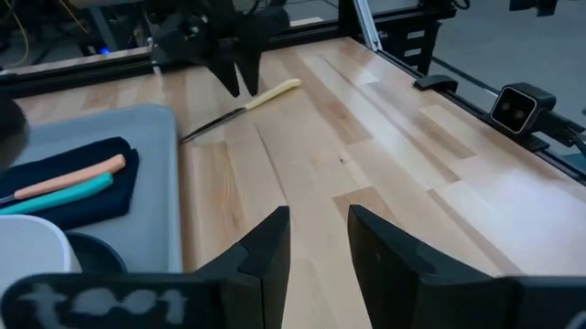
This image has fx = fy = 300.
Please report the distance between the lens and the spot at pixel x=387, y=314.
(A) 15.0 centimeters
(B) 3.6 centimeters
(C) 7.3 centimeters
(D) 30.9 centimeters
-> (C)
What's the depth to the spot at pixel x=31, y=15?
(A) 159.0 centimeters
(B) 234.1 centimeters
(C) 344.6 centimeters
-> (C)
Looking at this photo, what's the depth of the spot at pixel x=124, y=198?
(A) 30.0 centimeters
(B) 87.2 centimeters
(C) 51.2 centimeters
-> (A)
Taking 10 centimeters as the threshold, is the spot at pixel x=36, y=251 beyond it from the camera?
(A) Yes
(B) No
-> (A)
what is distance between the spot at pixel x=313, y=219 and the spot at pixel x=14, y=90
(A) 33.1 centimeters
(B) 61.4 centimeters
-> (B)
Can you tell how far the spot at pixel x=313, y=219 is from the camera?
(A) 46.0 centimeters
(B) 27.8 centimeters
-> (B)
